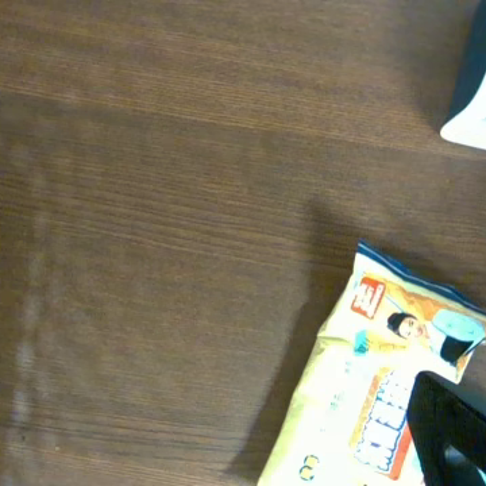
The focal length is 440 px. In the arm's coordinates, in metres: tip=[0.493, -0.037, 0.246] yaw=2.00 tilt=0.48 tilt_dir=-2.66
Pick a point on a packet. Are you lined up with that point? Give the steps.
Packet: at (404, 328)
Where the gripper would land: (205, 294)
Error right in the image ≈ 0.137 m
Error up in the image ≈ -0.018 m
Image right, in the arm's axes = (cos(yaw), sin(yaw)) = (cos(2.00), sin(2.00)) = (-0.416, 0.909)
Image up, in the arm's axes = (-sin(yaw), cos(yaw)) = (-0.909, -0.416)
Move = error right · image right + error up · image up = 0.137 · (-0.416, 0.909) + (-0.018) · (-0.909, -0.416) = (-0.041, 0.132) m
New position = tip + move = (0.493, -0.037) + (-0.041, 0.132) = (0.452, 0.095) m
Distance to move = √((-0.041)² + 0.132²) = 0.138 m
Lined up (within 0.02 m)? 0.138 ≥ 0.02, so no
